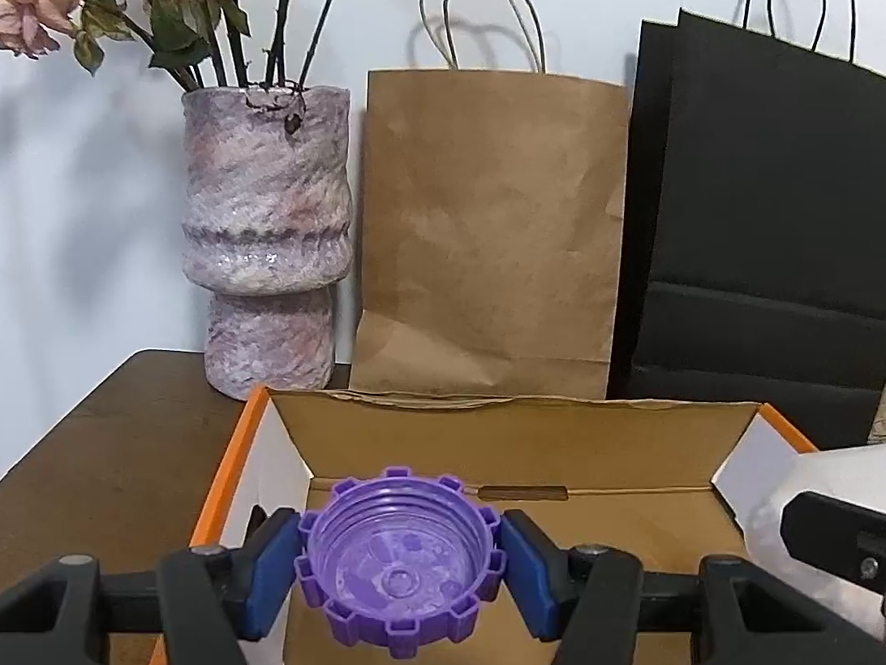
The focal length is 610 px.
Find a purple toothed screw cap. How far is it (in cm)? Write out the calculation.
Location: (397, 563)
Opposite edges: (303, 542), (499, 584)
Size in the image = sqrt((499 - 303)**2 + (584 - 542)**2) = 200 px
Actual size ~ 4.8 cm
Distance from the camera = focal length * actual size / size in the image = 610 * 4.8 / 200 = 14.6 cm
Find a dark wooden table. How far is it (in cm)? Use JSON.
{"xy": [80, 448], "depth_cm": 39.2}
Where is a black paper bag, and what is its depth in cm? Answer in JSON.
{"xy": [779, 222], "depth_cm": 37.6}
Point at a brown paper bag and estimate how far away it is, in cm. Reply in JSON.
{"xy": [487, 231], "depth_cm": 44.4}
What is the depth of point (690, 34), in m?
0.338
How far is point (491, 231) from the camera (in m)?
0.443
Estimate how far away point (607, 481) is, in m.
0.379
